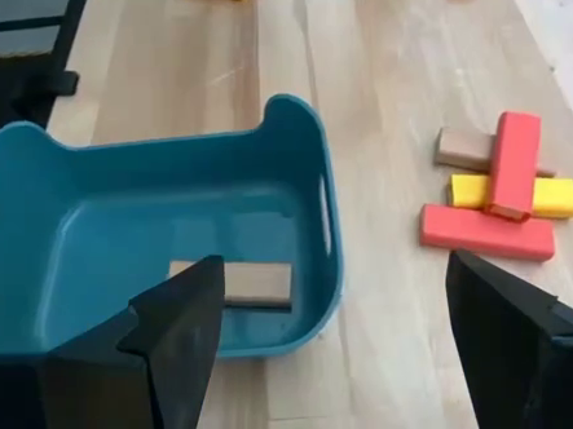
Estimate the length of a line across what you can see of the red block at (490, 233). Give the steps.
True size ≈ 7.6 cm
Edge pixels: (421, 224), (553, 242)
Size in pixels = √((553 - 421)² + (242 - 224)²) = 133 px
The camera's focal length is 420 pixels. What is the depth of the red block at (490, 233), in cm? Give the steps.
Distance from the camera = focal length × true size / size in pixels = 420 × 7.6 / 133 = 24.0 cm
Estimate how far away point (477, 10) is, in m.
0.372
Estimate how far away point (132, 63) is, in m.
0.383
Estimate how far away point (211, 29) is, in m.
0.396
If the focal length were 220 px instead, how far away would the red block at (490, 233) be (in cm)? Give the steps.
Distance from the camera = focal length × true size / size in pixels = 220 × 7.6 / 133 = 12.6 cm
